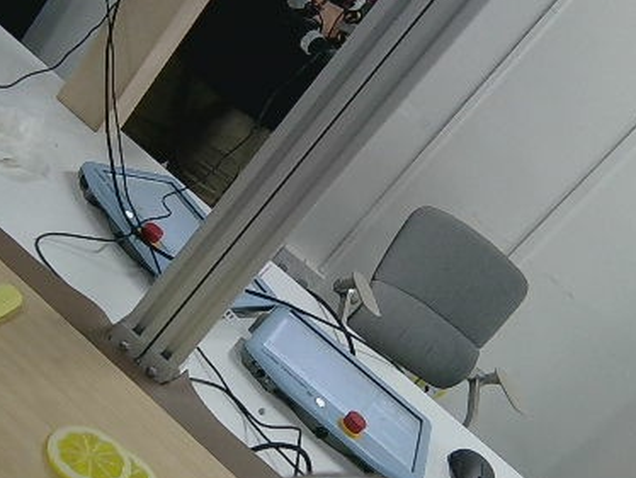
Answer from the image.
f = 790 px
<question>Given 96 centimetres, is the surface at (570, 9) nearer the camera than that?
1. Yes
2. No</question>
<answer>2. No</answer>
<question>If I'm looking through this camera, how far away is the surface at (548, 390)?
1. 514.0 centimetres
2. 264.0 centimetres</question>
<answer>2. 264.0 centimetres</answer>
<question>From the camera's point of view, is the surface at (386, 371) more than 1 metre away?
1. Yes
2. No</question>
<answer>1. Yes</answer>
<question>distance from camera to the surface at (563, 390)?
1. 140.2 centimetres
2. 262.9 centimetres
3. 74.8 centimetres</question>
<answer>2. 262.9 centimetres</answer>
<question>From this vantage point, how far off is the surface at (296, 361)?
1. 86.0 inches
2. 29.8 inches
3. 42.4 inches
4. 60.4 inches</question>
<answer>3. 42.4 inches</answer>
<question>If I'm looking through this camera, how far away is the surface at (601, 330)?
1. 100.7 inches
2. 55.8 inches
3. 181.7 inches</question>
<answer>1. 100.7 inches</answer>
